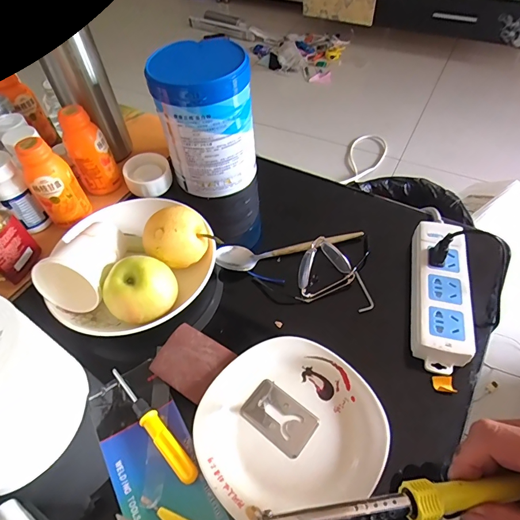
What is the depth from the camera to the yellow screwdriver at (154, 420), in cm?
35.6
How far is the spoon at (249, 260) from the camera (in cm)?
47.8
